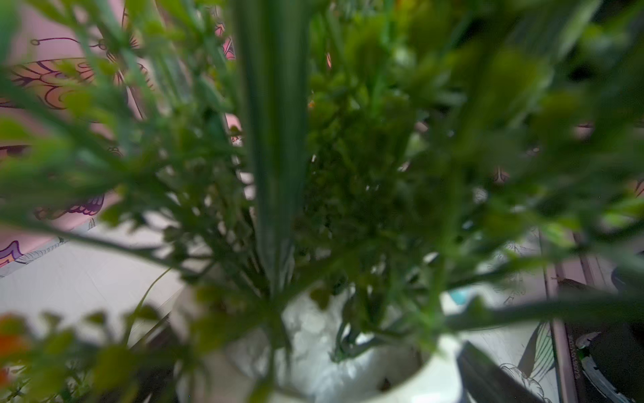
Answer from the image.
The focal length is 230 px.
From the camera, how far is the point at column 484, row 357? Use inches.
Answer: 2.9 inches
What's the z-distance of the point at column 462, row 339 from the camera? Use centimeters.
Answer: 7.9 centimeters
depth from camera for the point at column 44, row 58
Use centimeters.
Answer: 37.3 centimeters
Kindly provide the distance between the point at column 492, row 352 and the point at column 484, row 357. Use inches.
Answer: 9.6 inches
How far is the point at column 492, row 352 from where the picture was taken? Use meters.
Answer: 0.242 meters
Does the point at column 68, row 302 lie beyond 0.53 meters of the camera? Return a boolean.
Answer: false
